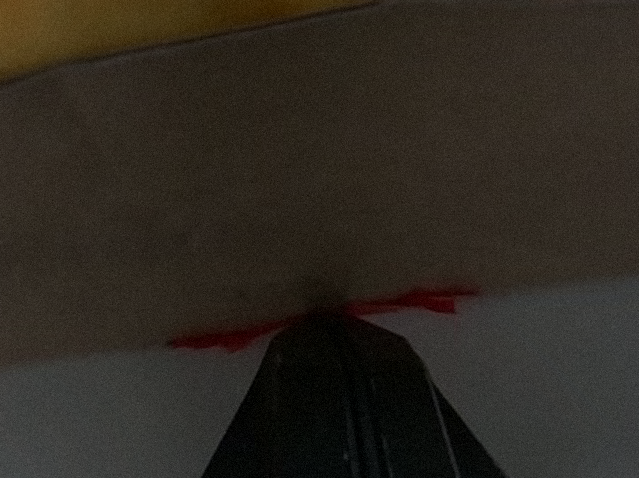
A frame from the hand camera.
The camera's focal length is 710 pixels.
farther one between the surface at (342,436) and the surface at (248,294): The surface at (248,294)
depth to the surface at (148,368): 10.0 cm
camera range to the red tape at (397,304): 10.3 cm
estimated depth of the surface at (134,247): 6.7 cm
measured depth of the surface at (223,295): 8.5 cm
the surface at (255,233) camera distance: 6.8 cm
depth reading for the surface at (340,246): 7.5 cm
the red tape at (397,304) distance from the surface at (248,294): 2.6 cm
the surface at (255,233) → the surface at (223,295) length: 1.9 cm
